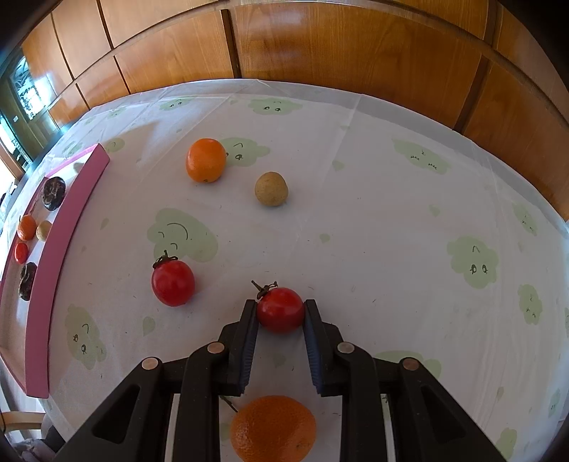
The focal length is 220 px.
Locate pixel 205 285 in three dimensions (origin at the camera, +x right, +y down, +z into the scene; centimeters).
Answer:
(-4.8, 2.4, 13.4)

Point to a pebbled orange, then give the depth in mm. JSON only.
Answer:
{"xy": [272, 431], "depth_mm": 67}

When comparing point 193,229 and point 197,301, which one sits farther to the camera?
point 193,229

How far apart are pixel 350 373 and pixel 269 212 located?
0.12m

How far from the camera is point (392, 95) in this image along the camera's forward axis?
0.765 ft

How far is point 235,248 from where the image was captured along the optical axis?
0.14 metres

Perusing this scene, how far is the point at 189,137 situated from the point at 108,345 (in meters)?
0.22

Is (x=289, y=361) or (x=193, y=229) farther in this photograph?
(x=193, y=229)

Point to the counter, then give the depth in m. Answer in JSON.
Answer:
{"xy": [373, 220], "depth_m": 0.149}

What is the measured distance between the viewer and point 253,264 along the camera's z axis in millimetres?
139

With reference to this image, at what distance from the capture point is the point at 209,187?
0.17 metres

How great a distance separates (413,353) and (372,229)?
90 millimetres

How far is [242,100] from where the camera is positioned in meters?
0.24

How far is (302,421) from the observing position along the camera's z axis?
0.238 feet

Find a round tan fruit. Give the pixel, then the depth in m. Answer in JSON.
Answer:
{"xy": [271, 189], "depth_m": 0.145}

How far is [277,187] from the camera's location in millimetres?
146

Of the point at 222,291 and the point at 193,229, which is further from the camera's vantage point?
the point at 193,229

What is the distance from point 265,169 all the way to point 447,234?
0.538 feet

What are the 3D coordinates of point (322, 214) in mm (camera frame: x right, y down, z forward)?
(30, -24, 153)

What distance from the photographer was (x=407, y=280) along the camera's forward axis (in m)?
0.13
